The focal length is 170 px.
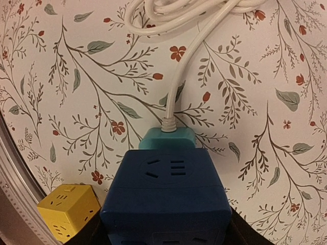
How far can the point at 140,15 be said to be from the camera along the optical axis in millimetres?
149

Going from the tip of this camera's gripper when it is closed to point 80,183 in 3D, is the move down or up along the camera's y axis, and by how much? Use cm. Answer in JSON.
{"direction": "down", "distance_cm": 3.0}

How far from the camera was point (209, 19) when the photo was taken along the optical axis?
141 mm

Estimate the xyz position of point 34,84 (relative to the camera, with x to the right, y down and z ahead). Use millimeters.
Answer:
(-172, -50, 183)

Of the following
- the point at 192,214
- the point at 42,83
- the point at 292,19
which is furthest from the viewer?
the point at 42,83

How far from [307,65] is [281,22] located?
0.053 meters

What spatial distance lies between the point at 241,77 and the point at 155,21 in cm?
9.3

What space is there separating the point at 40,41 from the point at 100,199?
0.222 m

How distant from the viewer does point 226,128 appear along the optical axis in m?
0.162

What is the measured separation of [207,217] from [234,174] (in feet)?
0.398

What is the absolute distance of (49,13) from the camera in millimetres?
160

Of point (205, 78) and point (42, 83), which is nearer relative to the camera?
point (205, 78)

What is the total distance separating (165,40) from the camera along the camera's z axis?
15.2 centimetres

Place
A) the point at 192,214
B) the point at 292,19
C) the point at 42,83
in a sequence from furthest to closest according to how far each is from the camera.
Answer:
the point at 42,83 → the point at 292,19 → the point at 192,214

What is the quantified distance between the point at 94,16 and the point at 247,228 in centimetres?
21.7

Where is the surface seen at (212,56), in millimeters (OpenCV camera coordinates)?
(44, -60, 150)

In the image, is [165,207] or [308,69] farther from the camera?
[308,69]

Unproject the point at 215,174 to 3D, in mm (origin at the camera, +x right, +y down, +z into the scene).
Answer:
(28, 28, 89)

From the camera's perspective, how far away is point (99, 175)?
0.642ft

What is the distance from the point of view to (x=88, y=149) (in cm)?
19.0

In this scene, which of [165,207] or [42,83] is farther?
[42,83]

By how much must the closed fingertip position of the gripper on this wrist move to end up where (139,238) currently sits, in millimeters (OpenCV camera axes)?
(-13, 3, -24)

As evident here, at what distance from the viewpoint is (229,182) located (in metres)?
0.174

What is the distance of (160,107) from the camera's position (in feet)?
0.548

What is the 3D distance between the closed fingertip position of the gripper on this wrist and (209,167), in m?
0.036

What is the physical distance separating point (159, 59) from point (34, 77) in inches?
6.64

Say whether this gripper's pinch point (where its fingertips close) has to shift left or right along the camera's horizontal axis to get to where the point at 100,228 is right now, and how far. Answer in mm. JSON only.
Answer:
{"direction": "left", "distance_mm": 31}
